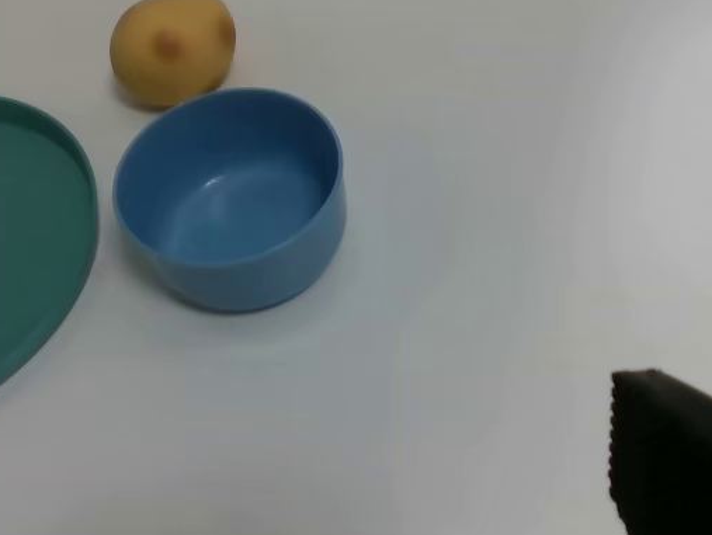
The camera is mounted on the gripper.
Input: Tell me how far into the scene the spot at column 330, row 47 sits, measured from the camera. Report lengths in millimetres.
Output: Roughly 574 millimetres
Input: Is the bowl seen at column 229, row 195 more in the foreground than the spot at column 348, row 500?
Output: No
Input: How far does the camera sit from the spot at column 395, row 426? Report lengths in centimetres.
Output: Roughly 40.1 centimetres
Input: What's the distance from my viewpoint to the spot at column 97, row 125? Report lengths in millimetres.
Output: Roughly 543 millimetres
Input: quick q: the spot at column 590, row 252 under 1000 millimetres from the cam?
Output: Yes
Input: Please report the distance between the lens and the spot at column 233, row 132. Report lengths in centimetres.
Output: Roughly 48.4 centimetres
